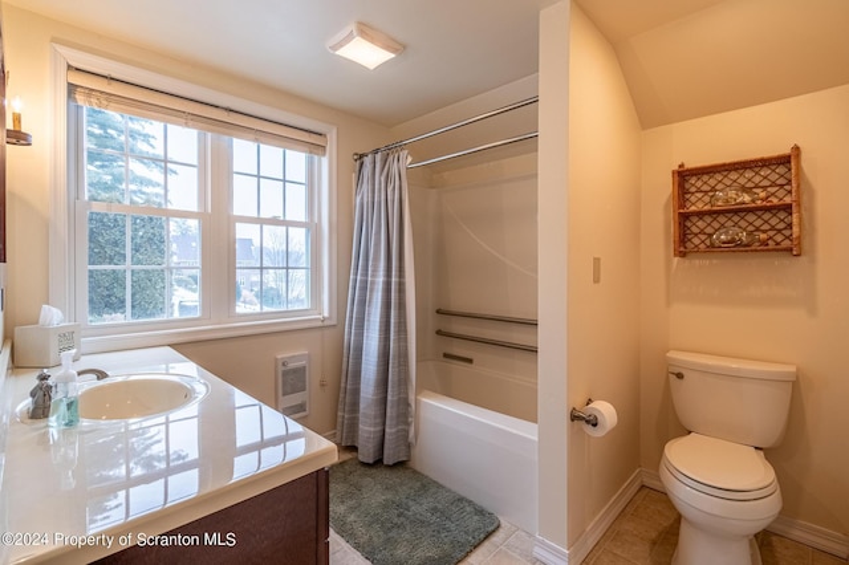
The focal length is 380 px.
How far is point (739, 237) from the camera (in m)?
1.839
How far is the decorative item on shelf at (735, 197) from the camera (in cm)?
183.7
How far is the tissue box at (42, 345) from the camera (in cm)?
146.6
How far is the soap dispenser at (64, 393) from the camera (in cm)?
96.4
